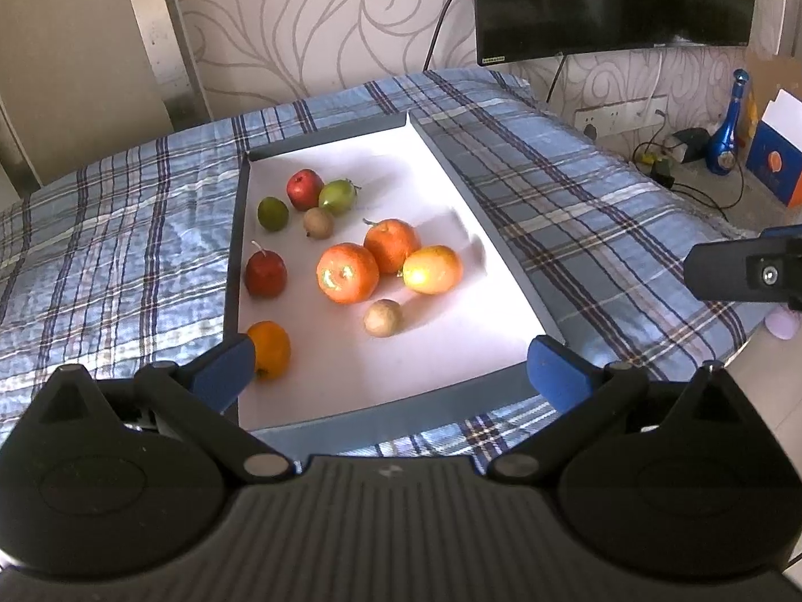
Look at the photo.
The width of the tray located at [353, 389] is 0.18m.
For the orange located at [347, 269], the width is 0.04m.
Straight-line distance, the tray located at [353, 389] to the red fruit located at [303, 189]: 0.19m.
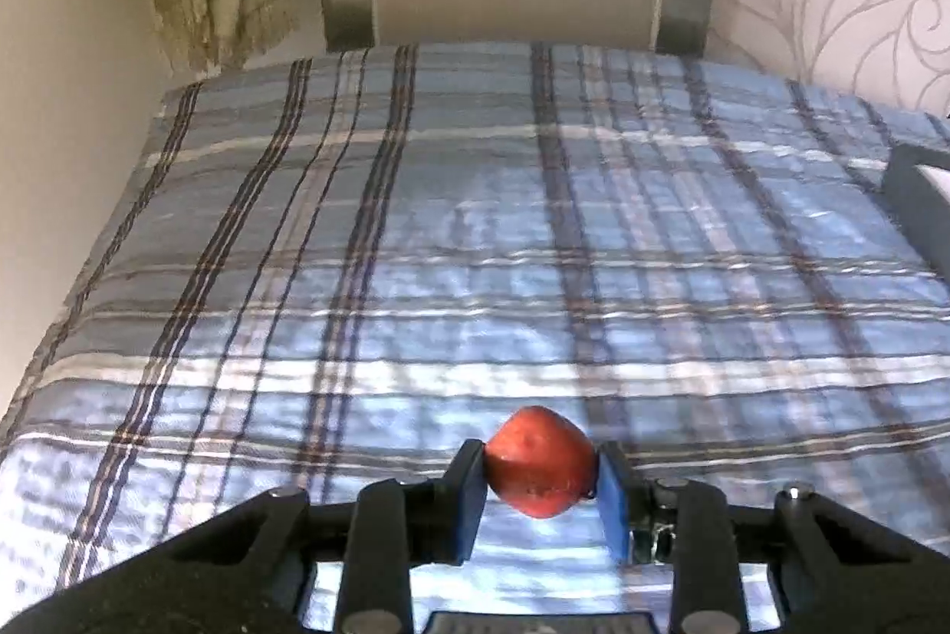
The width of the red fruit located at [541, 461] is 0.03m.
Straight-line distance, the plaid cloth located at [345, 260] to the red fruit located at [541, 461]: 0.18m.
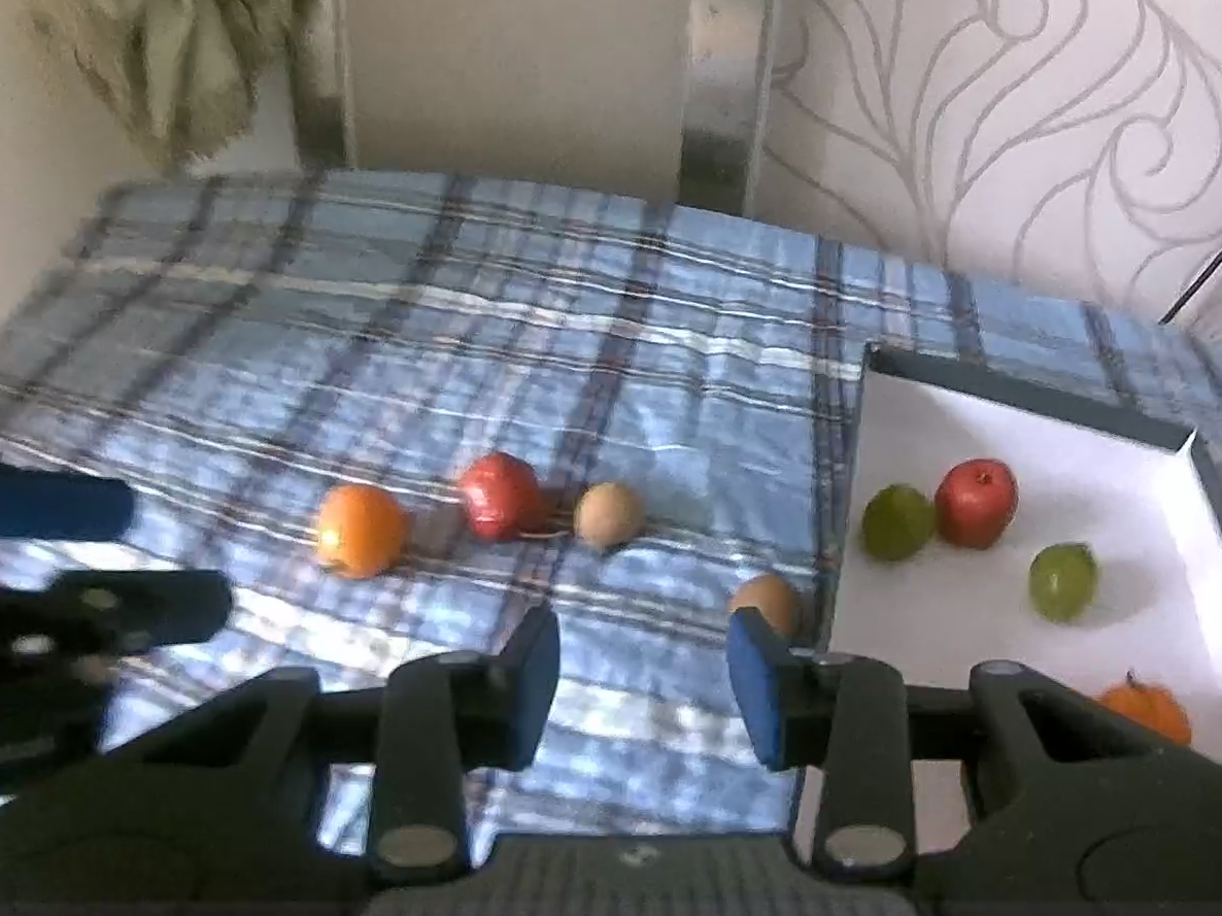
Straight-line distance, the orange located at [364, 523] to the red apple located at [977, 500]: 0.22m.
